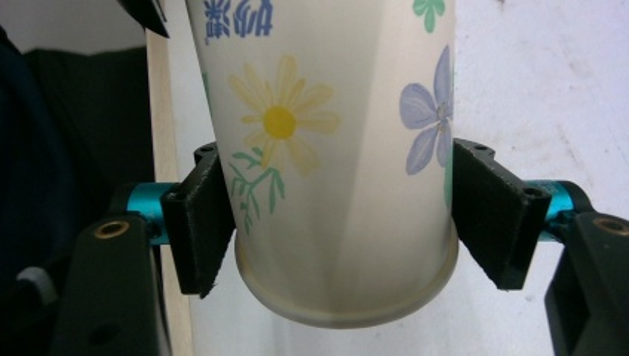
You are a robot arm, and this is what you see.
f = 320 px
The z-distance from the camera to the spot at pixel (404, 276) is eight centimetres.
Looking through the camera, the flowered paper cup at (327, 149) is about seven centimetres away.
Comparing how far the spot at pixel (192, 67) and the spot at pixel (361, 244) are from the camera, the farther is the spot at pixel (192, 67).
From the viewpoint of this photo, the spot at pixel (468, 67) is twenty-three centimetres away.
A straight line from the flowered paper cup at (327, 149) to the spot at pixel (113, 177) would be twenty-nine centimetres long.
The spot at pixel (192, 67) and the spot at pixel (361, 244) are nineteen centimetres apart.
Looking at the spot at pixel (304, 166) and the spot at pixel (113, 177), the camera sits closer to the spot at pixel (304, 166).
